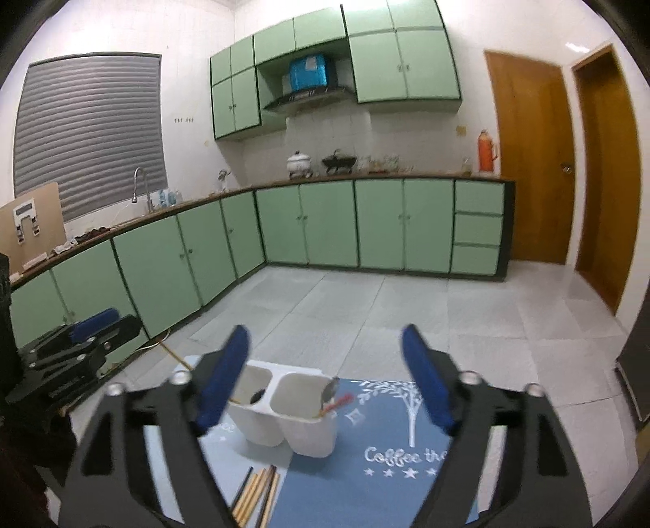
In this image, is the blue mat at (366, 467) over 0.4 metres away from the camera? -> no
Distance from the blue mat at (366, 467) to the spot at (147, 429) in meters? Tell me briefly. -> 0.38 metres or so.
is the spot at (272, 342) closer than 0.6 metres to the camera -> no
